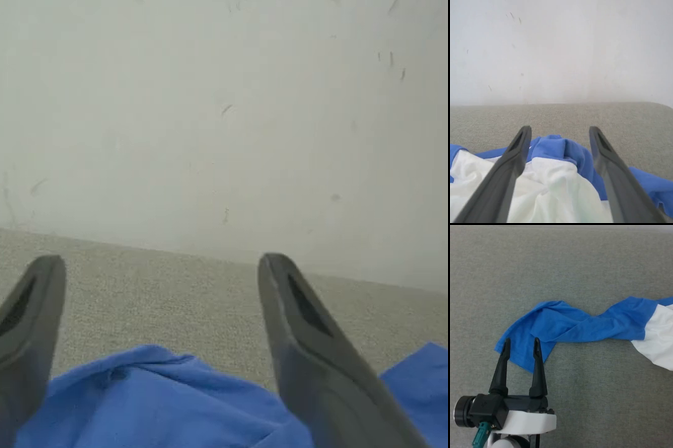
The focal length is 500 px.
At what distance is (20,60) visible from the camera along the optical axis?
1.605 feet

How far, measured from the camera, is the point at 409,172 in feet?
1.950

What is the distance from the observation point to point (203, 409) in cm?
27.3

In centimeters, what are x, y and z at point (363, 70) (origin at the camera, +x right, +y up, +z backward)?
(14.6, 16.3, -53.3)

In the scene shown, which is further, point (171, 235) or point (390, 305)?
point (171, 235)

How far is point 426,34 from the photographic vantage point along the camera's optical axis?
20.50 inches

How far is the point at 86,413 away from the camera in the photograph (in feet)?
0.852

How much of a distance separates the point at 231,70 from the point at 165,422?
370 millimetres

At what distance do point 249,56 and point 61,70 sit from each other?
19.6 cm

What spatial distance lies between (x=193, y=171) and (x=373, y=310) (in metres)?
0.247

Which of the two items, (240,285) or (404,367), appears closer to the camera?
(404,367)

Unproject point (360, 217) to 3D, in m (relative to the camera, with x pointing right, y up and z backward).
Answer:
(0.162, 0.009, -0.617)

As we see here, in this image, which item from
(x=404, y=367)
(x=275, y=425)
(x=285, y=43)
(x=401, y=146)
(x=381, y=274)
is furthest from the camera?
(x=381, y=274)

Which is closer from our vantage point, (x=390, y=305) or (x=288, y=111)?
(x=390, y=305)

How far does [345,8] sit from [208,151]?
203 mm

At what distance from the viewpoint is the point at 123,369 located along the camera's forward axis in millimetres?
276

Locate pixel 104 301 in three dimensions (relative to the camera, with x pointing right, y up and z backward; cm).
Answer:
(-8.7, -5.6, -36.1)

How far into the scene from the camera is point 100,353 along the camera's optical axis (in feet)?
1.010

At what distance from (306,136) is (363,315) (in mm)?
223

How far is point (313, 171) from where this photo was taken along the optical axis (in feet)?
1.908

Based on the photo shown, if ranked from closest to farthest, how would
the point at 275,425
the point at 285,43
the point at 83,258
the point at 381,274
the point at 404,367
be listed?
the point at 275,425
the point at 404,367
the point at 83,258
the point at 285,43
the point at 381,274

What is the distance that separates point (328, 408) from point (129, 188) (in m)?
0.517

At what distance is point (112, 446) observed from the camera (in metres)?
0.246
